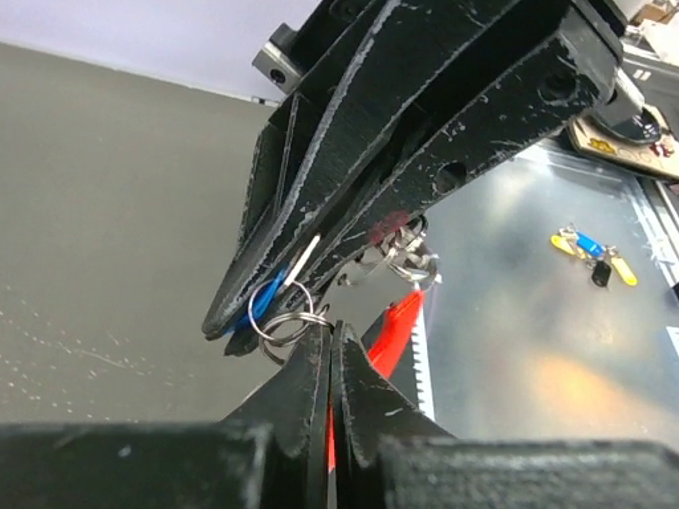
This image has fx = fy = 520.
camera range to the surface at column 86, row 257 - 490 millimetres
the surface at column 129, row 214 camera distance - 538 millimetres
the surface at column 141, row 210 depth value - 544 millimetres
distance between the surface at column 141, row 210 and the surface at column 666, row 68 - 1192 millimetres
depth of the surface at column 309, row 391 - 93 millimetres
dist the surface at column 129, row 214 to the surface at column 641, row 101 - 499 millimetres
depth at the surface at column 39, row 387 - 405 millimetres
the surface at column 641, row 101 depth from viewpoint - 138 millimetres
